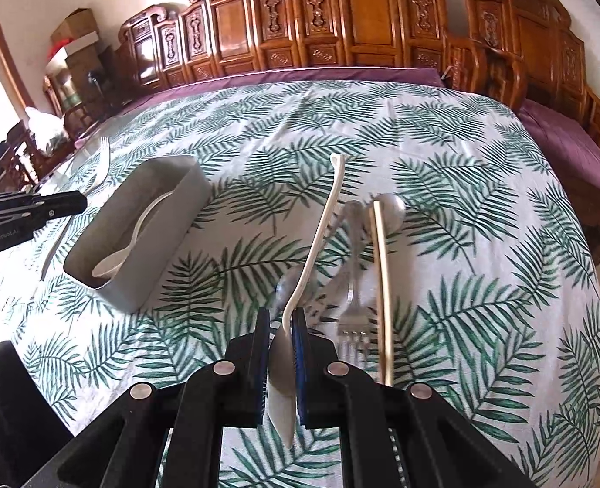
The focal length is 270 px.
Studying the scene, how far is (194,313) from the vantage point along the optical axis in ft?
0.767

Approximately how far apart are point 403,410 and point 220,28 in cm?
164.0

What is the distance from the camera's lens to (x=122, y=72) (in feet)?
4.465

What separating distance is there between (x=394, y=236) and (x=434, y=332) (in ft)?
0.343

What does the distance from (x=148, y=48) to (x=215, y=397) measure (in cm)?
202.2

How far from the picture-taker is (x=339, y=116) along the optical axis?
0.440 meters

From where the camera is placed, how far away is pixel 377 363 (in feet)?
0.608

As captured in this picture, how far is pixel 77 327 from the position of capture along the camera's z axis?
0.768 ft

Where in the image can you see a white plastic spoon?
[326, 222]

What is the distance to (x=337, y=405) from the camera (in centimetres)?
7.0

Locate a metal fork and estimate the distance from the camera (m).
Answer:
(354, 305), 0.219 m

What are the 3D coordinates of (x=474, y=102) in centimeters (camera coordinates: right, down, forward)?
(40.5, -32.3, 45.6)

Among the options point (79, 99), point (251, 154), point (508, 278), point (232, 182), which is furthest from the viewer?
point (79, 99)

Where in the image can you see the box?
(177, 179)

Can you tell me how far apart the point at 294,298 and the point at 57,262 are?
44.3 centimetres

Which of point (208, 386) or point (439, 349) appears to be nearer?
point (208, 386)

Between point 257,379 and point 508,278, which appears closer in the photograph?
point 257,379

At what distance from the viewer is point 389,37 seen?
883 millimetres

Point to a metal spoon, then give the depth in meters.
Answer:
[389, 213], 0.262 meters

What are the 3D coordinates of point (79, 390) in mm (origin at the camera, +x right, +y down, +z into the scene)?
(-233, 157, 182)

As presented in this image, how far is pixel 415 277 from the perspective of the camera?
0.746ft
